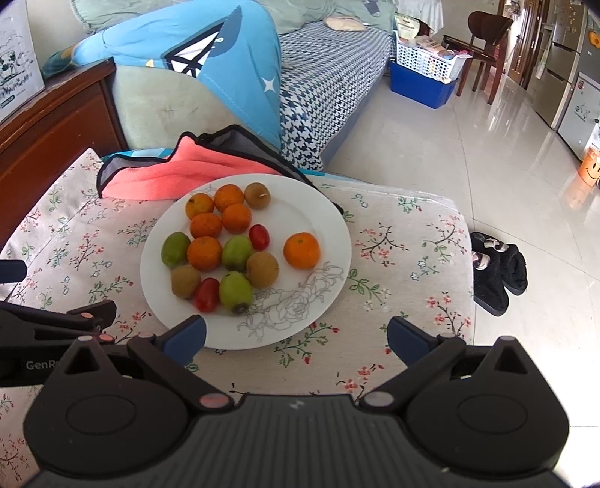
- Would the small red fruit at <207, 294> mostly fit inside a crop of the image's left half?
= yes
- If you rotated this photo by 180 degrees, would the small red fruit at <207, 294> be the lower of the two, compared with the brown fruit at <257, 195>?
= no
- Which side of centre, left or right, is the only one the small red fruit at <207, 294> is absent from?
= right
